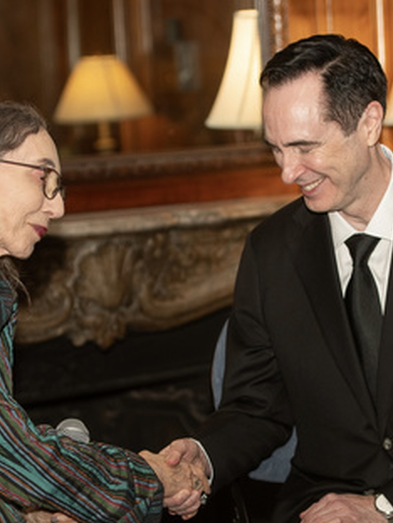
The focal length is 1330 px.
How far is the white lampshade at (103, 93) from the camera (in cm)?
522.3
